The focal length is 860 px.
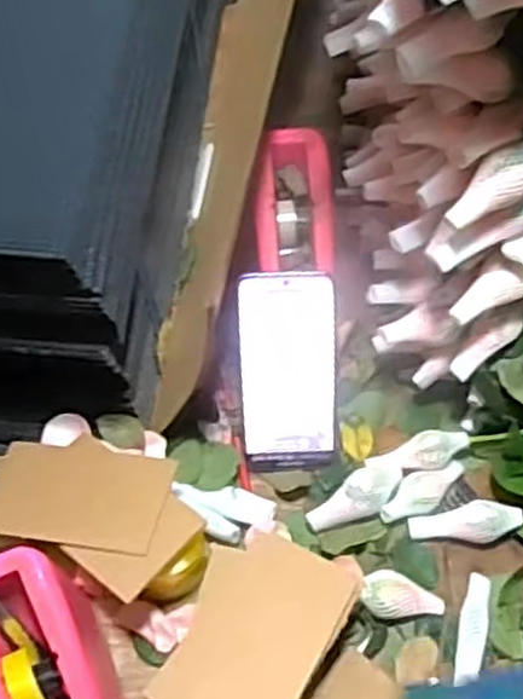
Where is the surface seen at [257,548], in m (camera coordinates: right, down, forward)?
(-0.002, 0.143, 0.613)

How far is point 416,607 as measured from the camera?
618 mm

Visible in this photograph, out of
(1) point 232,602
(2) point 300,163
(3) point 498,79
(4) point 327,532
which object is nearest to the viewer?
(3) point 498,79

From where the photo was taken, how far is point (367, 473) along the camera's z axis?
2.160ft

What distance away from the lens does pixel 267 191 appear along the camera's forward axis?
2.433 ft

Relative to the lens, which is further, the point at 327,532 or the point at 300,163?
the point at 300,163

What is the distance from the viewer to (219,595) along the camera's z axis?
0.597 m

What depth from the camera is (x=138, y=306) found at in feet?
2.198

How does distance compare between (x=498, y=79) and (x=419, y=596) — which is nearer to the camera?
(x=498, y=79)

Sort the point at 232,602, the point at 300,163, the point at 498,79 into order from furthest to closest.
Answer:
the point at 300,163, the point at 232,602, the point at 498,79

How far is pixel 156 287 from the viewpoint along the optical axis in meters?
0.721

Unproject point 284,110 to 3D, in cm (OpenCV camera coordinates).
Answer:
(2.6, -25.7, 95.8)

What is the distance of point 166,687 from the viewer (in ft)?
1.816

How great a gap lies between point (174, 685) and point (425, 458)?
10.12 inches

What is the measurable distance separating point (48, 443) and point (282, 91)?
0.481 meters

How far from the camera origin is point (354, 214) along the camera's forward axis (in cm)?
79.1

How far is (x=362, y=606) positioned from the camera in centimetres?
62.0

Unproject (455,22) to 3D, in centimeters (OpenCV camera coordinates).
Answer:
(11.2, -18.7, 50.5)

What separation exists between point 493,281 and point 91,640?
37.1 centimetres

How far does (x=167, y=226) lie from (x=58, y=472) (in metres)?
0.233

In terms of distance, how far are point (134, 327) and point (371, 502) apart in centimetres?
22.5

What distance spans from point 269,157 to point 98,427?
271 millimetres

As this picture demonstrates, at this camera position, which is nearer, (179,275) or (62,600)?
(62,600)
